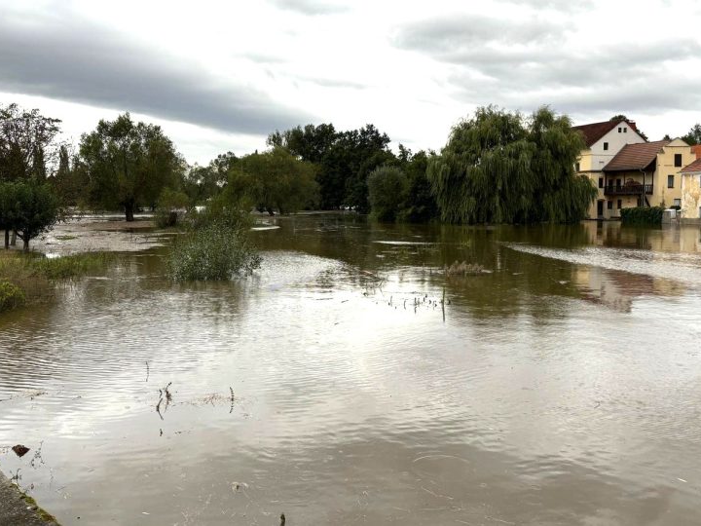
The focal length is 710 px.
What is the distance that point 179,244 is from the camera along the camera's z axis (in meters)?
24.3

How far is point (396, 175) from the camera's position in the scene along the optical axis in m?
75.7

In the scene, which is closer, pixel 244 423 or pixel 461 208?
pixel 244 423

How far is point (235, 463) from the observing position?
727 cm

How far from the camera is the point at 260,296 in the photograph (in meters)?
19.2

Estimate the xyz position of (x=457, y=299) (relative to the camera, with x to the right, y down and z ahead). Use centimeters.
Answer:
(280, 96, 1893)

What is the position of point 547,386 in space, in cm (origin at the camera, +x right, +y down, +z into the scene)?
(283, 178, 1042)

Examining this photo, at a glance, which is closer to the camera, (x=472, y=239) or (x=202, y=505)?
(x=202, y=505)

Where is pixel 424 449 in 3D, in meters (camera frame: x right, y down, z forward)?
(0.80, 2.03, 7.79)

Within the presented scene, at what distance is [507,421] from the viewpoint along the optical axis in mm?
8795

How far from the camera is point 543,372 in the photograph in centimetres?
1119

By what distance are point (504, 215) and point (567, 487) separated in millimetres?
50550

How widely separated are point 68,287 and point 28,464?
14181mm

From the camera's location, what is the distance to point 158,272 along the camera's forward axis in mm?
24666

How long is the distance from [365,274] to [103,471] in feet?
60.9

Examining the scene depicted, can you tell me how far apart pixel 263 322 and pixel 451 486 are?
8949 millimetres

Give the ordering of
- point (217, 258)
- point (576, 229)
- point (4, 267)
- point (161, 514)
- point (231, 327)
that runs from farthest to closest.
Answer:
point (576, 229) > point (217, 258) > point (4, 267) > point (231, 327) > point (161, 514)

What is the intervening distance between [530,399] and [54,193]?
98.2 ft

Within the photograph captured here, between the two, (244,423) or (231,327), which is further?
(231,327)

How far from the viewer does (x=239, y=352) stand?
1239 cm

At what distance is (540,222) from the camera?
58307 mm

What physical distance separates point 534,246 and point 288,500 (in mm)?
32346

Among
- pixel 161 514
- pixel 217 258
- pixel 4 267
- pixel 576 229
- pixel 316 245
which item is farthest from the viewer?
pixel 576 229
